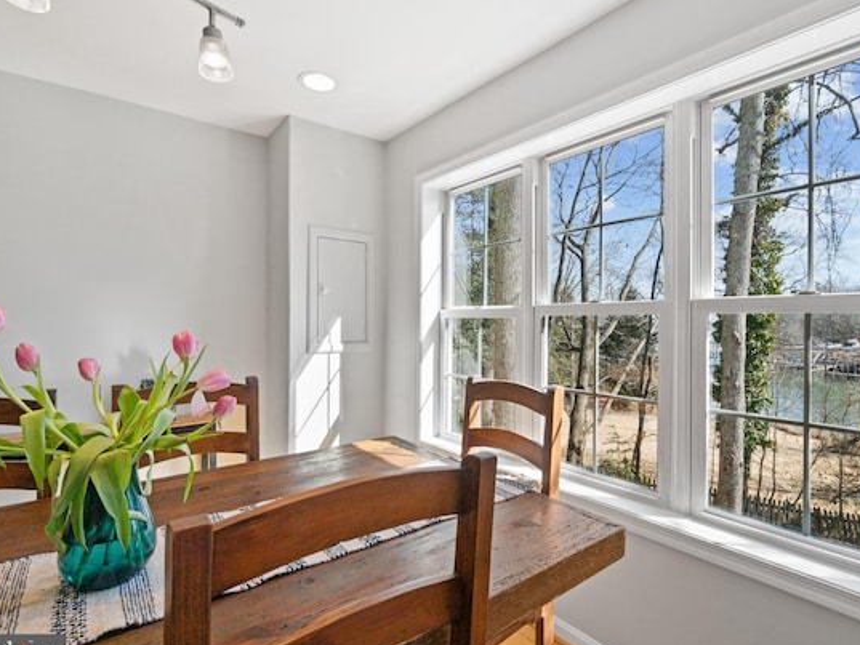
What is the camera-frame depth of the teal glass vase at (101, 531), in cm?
82.0
